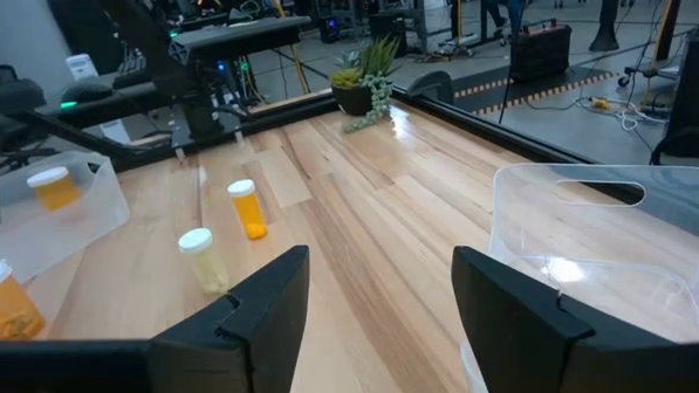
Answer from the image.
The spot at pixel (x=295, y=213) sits 43.8 centimeters from the camera.
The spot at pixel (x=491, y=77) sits 366.4 centimeters from the camera.
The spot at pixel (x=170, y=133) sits 74.4 centimeters from the camera.
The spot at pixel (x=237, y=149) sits 66.1 centimeters from the camera.
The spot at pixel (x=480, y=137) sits 53.6 centimeters from the camera.
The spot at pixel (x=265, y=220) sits 43.4 centimeters from the camera.
